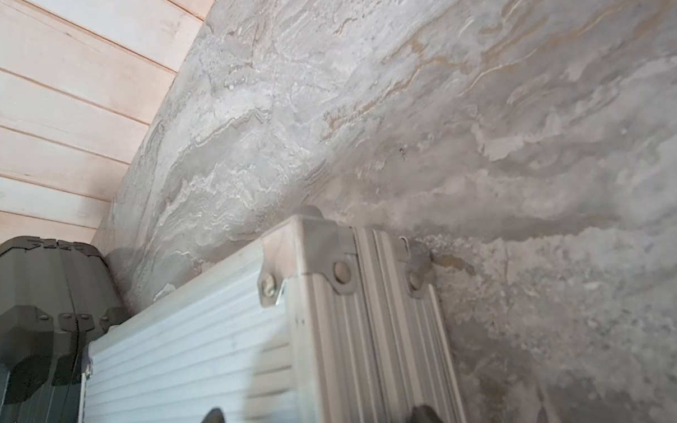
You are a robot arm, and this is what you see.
the spot at pixel (557, 194) further than 26 centimetres from cam
True or false? -> false
So which is further, the spot at pixel (167, 422) or the spot at pixel (227, 51)? -> spot at pixel (227, 51)
How far would I have to move to get from the spot at pixel (253, 284) to the spot at pixel (227, 51) in a straight line in centimetres? -> 23.7
How far away does the spot at pixel (333, 203) sit from the point where this was shot in centimetres? -> 18.1
Along the viewing direction, how far away is the spot at pixel (331, 319) in centimetres? -> 9.2
Tell me the distance from the viewpoint to the spot at pixel (538, 180). (Unit: centimetres) -> 11.8
Depth of the spot at pixel (253, 284) from the viewer in centimetres? -> 11.1
How much distance lies between the spot at pixel (167, 422) and the spot at pixel (331, 319), point to point in centimetres? -> 9.5
